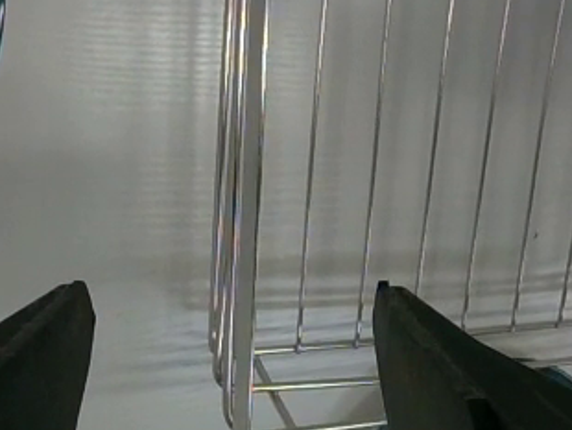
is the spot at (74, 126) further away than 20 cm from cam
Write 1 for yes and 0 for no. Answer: 1
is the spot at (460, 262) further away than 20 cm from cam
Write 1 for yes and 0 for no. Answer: 1
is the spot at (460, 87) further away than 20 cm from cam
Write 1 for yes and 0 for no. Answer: 1
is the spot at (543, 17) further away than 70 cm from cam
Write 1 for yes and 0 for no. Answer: 0
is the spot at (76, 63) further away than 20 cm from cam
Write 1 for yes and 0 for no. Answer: 1
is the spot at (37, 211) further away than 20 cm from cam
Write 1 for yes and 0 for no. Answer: 1
